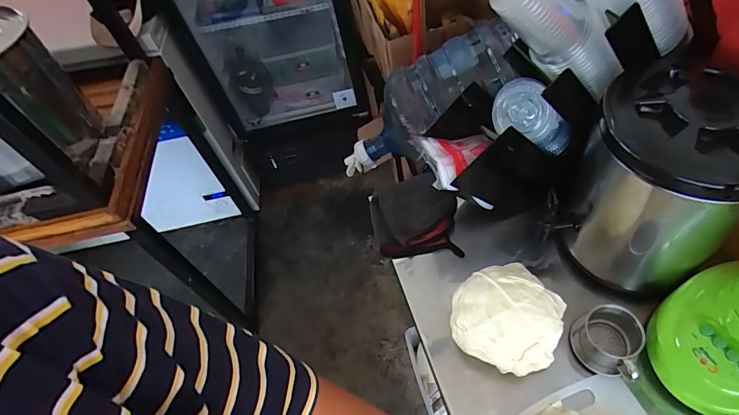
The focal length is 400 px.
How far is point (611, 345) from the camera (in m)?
0.518
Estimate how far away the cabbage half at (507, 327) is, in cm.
56.9
